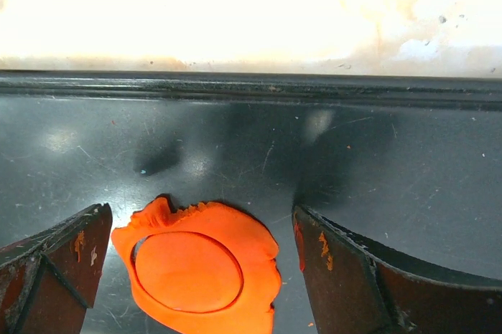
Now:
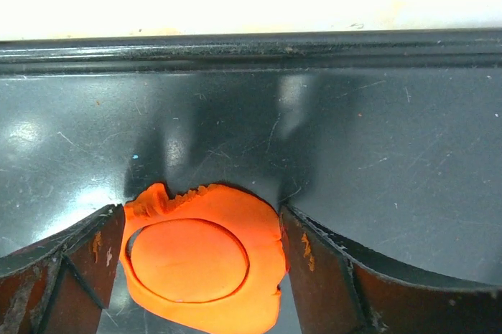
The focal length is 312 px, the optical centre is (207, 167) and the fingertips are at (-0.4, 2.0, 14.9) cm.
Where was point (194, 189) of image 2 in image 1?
[194, 205]
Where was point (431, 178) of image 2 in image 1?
[420, 211]
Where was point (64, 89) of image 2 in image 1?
[85, 109]
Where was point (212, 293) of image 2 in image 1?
[208, 305]
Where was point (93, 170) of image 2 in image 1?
[106, 181]
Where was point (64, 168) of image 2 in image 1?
[81, 178]
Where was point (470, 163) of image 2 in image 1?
[459, 199]
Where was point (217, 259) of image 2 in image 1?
[214, 272]
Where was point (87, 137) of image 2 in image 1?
[102, 151]
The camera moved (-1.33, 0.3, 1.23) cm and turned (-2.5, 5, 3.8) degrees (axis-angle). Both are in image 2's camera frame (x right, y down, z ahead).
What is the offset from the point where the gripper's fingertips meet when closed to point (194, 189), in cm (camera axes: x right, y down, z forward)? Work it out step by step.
Same point in image 1: (194, 205)
Lens distortion: small
Corrected for the turn = (194, 205) rotated by (2.5, -5, -3.8) degrees = (169, 193)
Disparity in x = 169 - 194 = -25 px
Pixels from centre = 169 - 207 = -38 px
Depth = (focal length * move right - pixels from centre * move ahead) / disparity = (312 * (-1.33) - (-38) * 1.23) / (-25) = (-414.96 - (-46.74)) / (-25) = -368.22 / (-25) = 14.7 cm
Right of the camera = (x - centre x) * depth / focal length = (194 - 207) * 14.7 / 312 = -0.6 cm
Down from the camera = (y - centre y) * depth / focal length = (189 - 167) * 14.7 / 312 = 1.0 cm
From the fingertips = (right, down, depth) - fingertips = (-0.6, 1.0, 14.7) - (-0.4, 2.0, 14.9) = (-0.2, -1.0, -0.2) cm
Would the fingertips close on that exact spot? maybe
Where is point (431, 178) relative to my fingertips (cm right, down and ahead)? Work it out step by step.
Same point in image 1: (420, 211)
Lens distortion: small
Corrected for the turn = (420, 211) rotated by (2.5, -5, -3.8) degrees = (383, 183)
Disparity in x = 383 - 431 = -48 px
Pixels from centre = 383 - 207 = 176 px
Depth = (focal length * move right - pixels from centre * move ahead) / disparity = (312 * (-1.33) - 176 * 1.23) / (-48) = (-414.96 - 216.48) / (-48) = -631.44 / (-48) = 13.2 cm
Right of the camera = (x - centre x) * depth / focal length = (431 - 207) * 13.2 / 312 = 9.5 cm
Down from the camera = (y - centre y) * depth / focal length = (178 - 167) * 13.2 / 312 = 0.5 cm
From the fingertips = (right, down, depth) - fingertips = (9.5, 0.5, 13.2) - (-0.4, 2.0, 14.9) = (9.9, -1.5, -1.7) cm
Would the fingertips close on that exact spot? no
